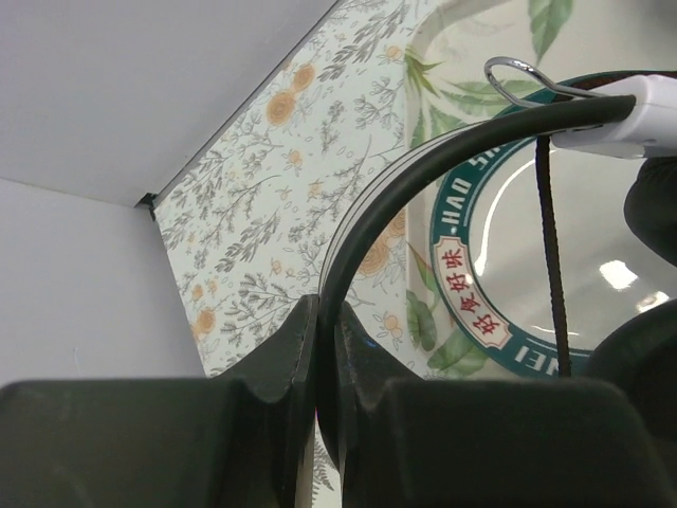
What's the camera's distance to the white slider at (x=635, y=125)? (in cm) 11.2
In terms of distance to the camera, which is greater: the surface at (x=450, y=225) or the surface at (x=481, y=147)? surface at (x=450, y=225)
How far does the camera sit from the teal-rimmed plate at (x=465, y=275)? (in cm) 30.3
